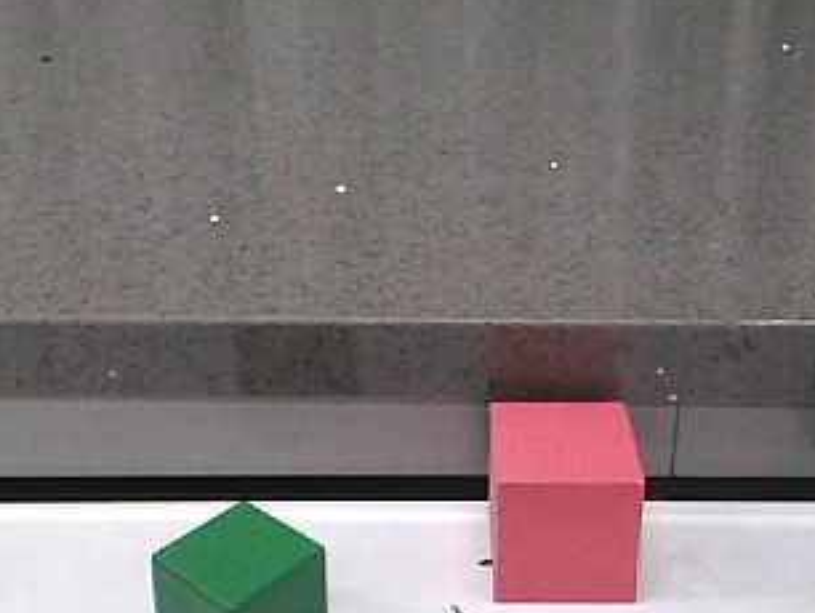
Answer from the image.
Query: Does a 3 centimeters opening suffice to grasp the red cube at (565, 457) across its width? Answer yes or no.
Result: No.
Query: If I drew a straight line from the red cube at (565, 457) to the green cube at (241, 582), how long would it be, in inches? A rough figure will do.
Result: 5 inches.
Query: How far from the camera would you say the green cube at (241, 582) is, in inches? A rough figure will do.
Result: 19 inches.
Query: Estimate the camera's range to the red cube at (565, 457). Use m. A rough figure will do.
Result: 0.53 meters.
